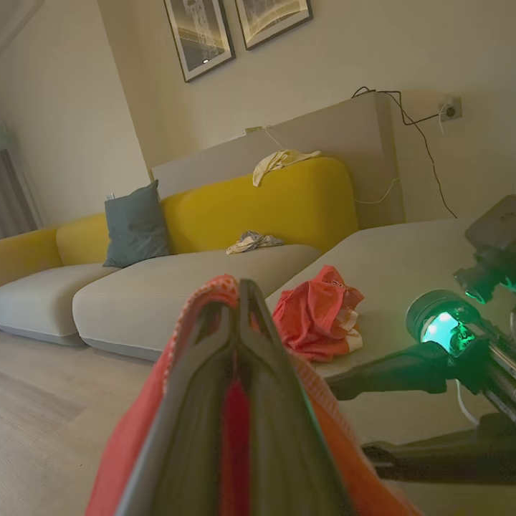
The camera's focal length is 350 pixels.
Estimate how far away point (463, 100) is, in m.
1.49
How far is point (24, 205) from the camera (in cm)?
332.5
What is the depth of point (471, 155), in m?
1.52
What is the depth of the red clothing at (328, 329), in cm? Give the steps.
Actual size ≈ 12.6 cm
Endpoints: (301, 284), (344, 354)
Apparent size = √((344 - 301)² + (354 - 284)²) = 82 px
Distance from the camera = focal length · actual size / apparent size = 350 · 12.6 / 82 = 53.8 cm
